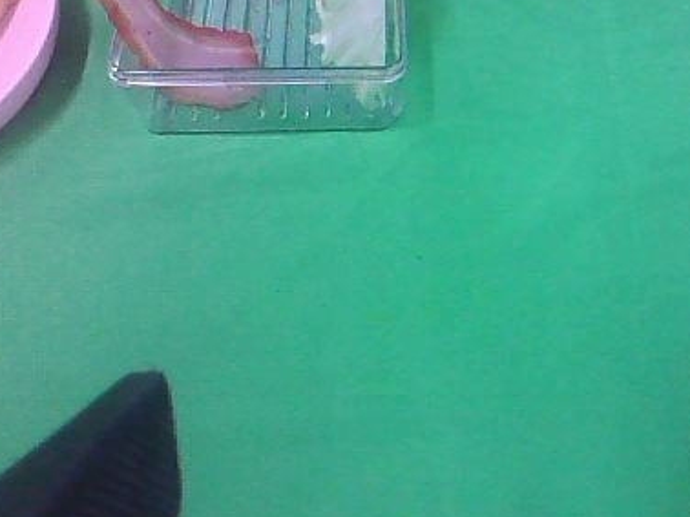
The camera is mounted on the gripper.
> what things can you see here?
a clear plastic container with a reddish-pink strip and a pale piece in it, part of a pink dish, a dark blurry object and a green surface.
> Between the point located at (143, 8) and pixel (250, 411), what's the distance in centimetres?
19.4 centimetres
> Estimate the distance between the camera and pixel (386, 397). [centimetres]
37.6 centimetres
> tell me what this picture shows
it looks down on a mostly empty green surface, with a clear ribbed container holding what looks like bacon and a pale item at the top, the edge of a pink dish in the top left and a dark shape in the bottom left.
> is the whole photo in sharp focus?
no, it's a bit soft and grainy overall, and the dark shape at the bottom left is blurry.
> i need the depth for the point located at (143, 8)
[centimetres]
42.9 centimetres
